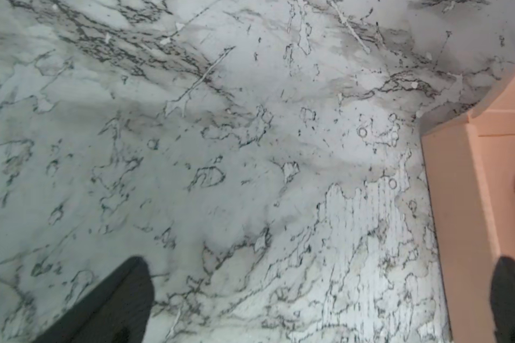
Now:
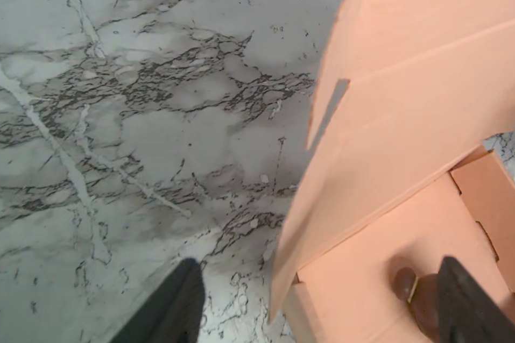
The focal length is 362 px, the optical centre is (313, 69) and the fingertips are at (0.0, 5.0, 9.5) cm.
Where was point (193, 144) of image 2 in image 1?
[381, 1]
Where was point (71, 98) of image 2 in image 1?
out of view
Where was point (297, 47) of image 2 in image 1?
out of view
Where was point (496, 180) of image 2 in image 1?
out of view
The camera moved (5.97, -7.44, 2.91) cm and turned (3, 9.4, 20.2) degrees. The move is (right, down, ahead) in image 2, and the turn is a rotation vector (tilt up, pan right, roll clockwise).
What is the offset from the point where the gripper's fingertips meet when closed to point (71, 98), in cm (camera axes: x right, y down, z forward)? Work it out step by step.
In image 1: out of view, so can't triangulate
Depth ≈ 19.3 cm
Right of the camera = (x - centre x) × depth / focal length = (71 - 313) × 19.3 / 362 = -12.9 cm
Down from the camera = (y - centre y) × depth / focal length = (98 - 69) × 19.3 / 362 = 1.5 cm
From the fingertips = (right, down, depth) - fingertips = (-12.9, 1.5, 19.3) - (0.0, 5.0, 9.5) = (-12.9, -3.5, 9.8) cm
Would the fingertips close on that exact spot? no
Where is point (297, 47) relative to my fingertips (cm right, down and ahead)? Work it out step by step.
In image 1: out of view, so can't triangulate
Depth ≈ 26.4 cm
Right of the camera = (x - centre x) × depth / focal length = (297 - 313) × 26.4 / 362 = -1.2 cm
Down from the camera = (y - centre y) × depth / focal length = (47 - 69) × 26.4 / 362 = -1.6 cm
From the fingertips = (right, down, depth) - fingertips = (-1.2, -1.6, 26.4) - (0.0, 5.0, 9.5) = (-1.2, -6.6, 16.9) cm
Would the fingertips close on that exact spot? no
